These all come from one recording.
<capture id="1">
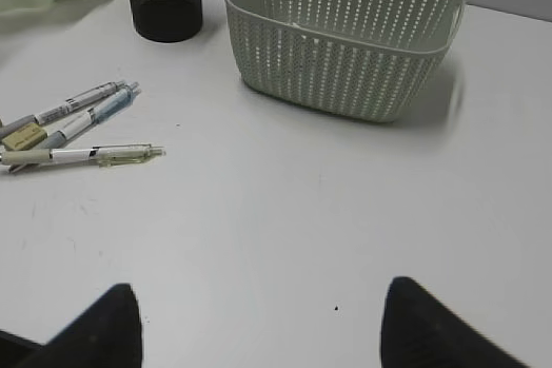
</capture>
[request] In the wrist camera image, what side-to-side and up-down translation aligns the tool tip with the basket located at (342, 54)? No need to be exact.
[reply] right: 7 centimeters, then up: 2 centimeters
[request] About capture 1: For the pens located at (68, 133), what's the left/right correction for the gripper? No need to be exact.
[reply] left: 17 centimeters
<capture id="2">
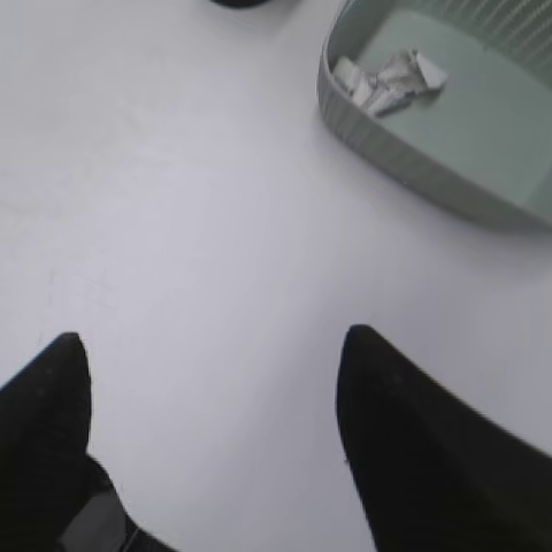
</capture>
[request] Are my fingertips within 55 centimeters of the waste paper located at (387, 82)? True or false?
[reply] true
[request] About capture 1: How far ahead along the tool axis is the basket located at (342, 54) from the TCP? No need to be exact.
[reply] about 35 centimeters
